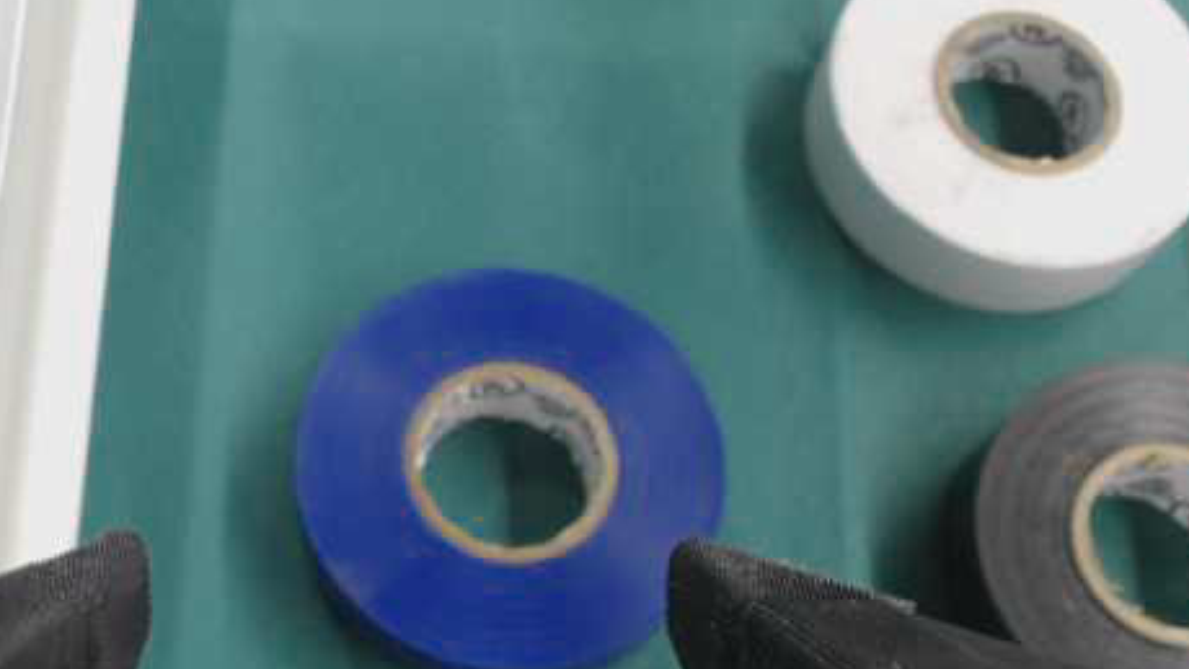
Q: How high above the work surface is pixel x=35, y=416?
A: 4.2 cm
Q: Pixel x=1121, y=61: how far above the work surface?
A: 2.0 cm
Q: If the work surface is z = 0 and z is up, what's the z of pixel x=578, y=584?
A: 1.7 cm
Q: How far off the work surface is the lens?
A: 27.6 cm
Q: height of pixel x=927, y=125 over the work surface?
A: 1.9 cm
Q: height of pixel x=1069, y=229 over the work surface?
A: 1.9 cm
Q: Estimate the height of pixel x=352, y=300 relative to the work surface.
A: 0.0 cm
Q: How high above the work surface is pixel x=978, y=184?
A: 1.9 cm
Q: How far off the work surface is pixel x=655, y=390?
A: 1.7 cm
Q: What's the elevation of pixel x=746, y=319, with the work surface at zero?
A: 0.0 cm
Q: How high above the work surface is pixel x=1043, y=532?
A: 1.8 cm
